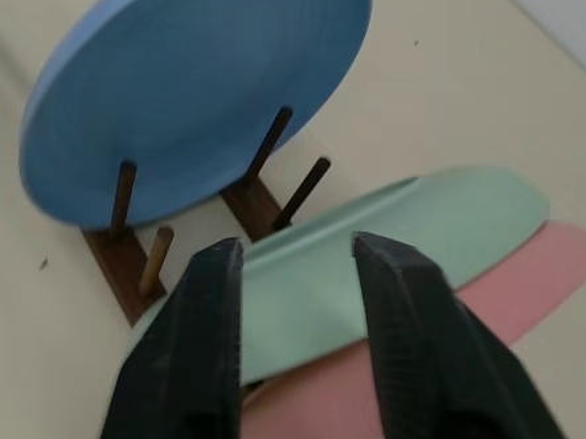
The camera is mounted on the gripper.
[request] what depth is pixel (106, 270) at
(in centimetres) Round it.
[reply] 27 cm
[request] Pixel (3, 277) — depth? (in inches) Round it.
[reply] 11 in
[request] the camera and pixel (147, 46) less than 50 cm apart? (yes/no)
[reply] yes
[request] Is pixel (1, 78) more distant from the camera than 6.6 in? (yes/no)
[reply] yes
